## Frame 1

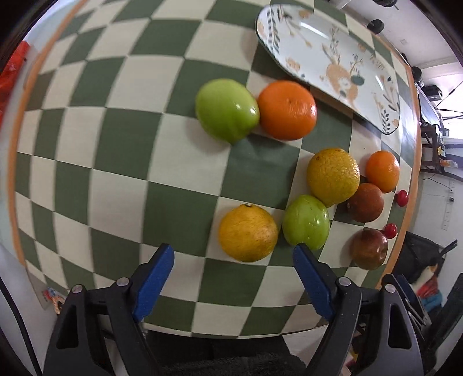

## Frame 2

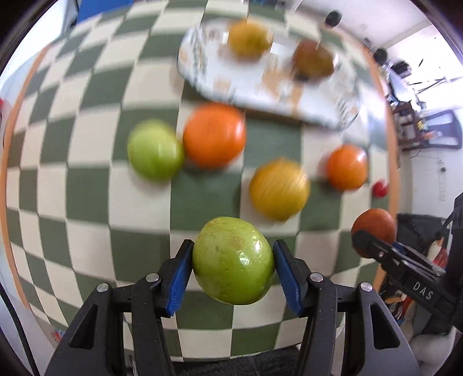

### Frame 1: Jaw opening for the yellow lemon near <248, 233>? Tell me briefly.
Side to side, the width of the yellow lemon near <248, 233> is about 5.6 cm.

